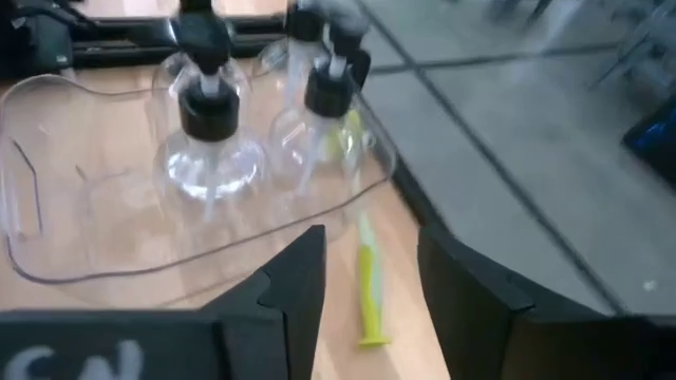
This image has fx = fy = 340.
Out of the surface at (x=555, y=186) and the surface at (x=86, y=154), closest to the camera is the surface at (x=86, y=154).
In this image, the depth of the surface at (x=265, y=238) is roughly 33.3 cm.
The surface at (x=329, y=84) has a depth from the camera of 21.8 cm.
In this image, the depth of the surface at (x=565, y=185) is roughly 183.8 cm.
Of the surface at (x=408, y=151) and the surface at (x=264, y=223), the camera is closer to the surface at (x=264, y=223).
